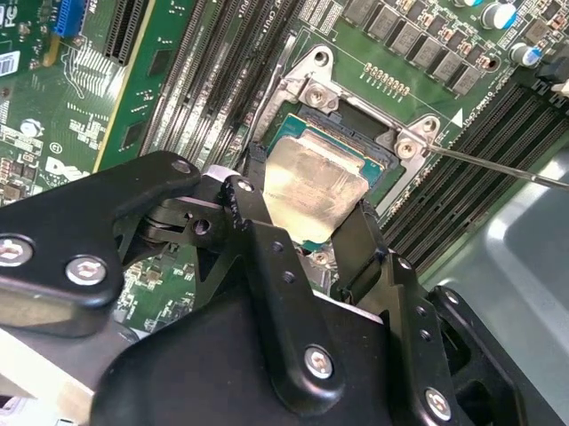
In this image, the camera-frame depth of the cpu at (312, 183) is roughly 14 cm.
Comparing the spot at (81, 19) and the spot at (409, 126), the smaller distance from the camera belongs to the spot at (81, 19).
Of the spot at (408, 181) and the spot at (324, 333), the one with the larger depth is the spot at (408, 181).
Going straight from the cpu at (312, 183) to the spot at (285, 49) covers 5 cm.
